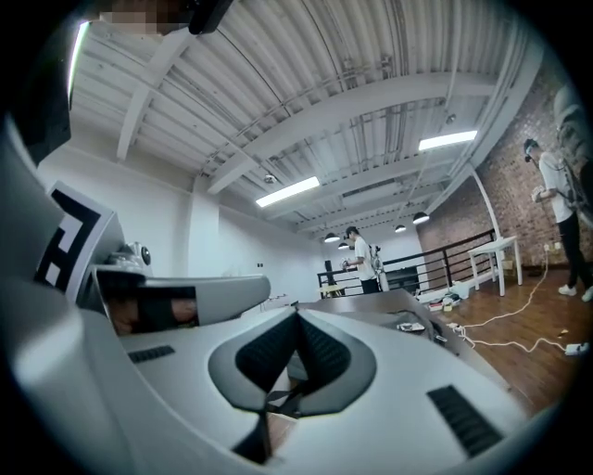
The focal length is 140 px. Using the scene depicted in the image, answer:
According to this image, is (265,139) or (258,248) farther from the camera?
(258,248)

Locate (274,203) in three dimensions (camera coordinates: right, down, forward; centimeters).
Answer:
(-64.8, -92.5, 396.7)

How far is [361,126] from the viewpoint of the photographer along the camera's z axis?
1.78m

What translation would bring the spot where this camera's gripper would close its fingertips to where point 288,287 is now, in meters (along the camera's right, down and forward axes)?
(-0.252, 1.559, 4.062)

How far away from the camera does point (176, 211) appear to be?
76.11 inches

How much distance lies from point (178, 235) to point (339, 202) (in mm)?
4312

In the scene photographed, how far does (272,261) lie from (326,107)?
3.61 m

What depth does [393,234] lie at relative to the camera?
5048mm

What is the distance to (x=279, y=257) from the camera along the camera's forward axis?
4177 millimetres

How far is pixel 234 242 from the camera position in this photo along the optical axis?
298.5cm

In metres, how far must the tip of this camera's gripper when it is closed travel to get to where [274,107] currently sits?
2.17

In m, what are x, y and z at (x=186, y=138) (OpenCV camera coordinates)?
(-1.644, -1.442, 1.497)

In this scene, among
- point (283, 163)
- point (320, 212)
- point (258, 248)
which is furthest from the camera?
point (320, 212)

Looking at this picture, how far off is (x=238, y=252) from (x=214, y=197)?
4.288 feet

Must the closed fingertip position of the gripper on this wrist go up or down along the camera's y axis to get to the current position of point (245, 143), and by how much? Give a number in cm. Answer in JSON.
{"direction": "up", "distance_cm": 150.3}

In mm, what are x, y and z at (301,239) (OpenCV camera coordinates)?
(189, 183, 5649)

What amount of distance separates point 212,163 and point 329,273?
3380 millimetres

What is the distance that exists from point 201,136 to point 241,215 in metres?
2.00

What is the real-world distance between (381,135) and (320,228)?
4246 millimetres

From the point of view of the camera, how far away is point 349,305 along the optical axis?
1070mm

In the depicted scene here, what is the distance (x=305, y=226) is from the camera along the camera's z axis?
5423 mm

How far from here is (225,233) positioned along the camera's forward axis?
9.295 feet

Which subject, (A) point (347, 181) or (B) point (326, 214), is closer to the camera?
(A) point (347, 181)

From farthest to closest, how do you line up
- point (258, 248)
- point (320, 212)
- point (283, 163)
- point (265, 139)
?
1. point (320, 212)
2. point (258, 248)
3. point (283, 163)
4. point (265, 139)

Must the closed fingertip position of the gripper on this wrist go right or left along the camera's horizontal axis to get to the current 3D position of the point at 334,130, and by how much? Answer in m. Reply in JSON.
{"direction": "right", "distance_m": 0.607}

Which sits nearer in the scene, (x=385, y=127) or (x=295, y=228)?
(x=385, y=127)

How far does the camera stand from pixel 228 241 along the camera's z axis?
284.2 centimetres
